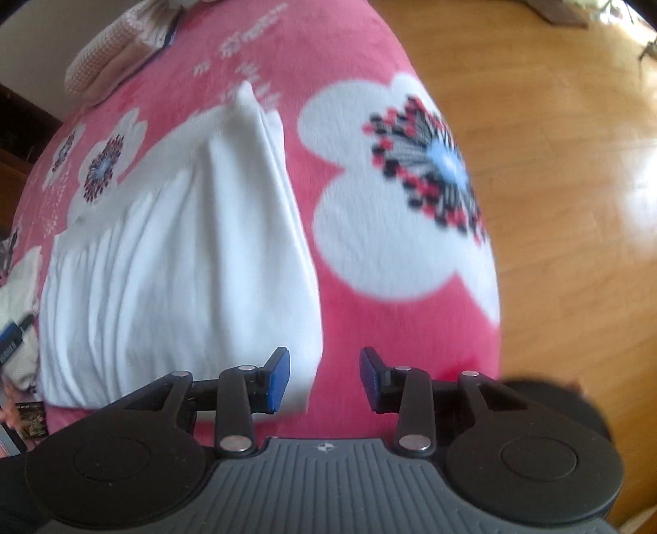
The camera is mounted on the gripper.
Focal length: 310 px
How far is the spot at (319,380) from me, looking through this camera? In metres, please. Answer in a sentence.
The camera is separated from the spot at (319,380) by 0.191 metres.
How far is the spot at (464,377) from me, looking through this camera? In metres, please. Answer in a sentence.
The camera is separated from the spot at (464,377) by 0.084 metres.
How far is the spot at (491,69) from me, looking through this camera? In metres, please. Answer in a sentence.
The camera is separated from the spot at (491,69) by 0.688 metres.
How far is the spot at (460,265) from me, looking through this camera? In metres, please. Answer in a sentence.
The camera is separated from the spot at (460,265) by 0.187 metres.
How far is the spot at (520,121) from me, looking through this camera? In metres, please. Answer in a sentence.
The camera is separated from the spot at (520,121) by 0.630 metres.
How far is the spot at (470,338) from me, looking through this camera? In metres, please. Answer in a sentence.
The camera is separated from the spot at (470,338) by 0.181 metres.
